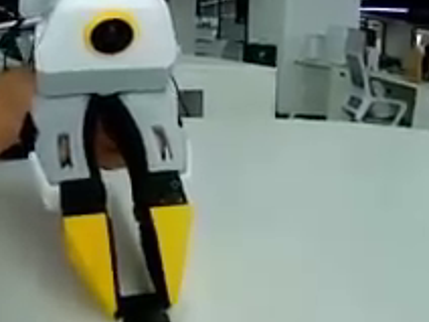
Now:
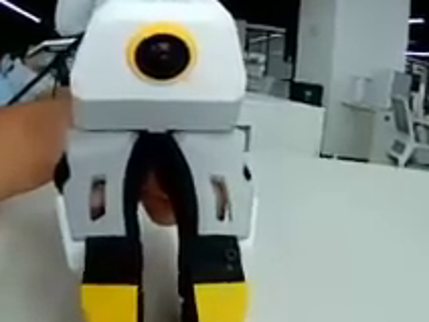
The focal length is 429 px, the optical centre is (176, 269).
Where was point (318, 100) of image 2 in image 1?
[272, 60]
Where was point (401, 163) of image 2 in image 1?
[358, 117]
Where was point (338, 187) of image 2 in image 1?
[285, 146]
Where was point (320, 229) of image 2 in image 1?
[265, 189]
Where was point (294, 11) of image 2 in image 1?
out of view
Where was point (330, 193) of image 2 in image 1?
[277, 153]
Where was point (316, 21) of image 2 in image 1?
out of view
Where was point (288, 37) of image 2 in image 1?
out of view
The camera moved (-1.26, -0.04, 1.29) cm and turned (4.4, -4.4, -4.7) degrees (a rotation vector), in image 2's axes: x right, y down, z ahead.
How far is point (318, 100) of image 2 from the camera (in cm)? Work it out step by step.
In image 1: (272, 60)
Lens distortion: too large to triangulate
Depth ≈ 434.5 cm
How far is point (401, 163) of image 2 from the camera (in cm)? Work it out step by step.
In image 1: (358, 117)
Lens distortion: too large to triangulate
Depth ≈ 292.4 cm
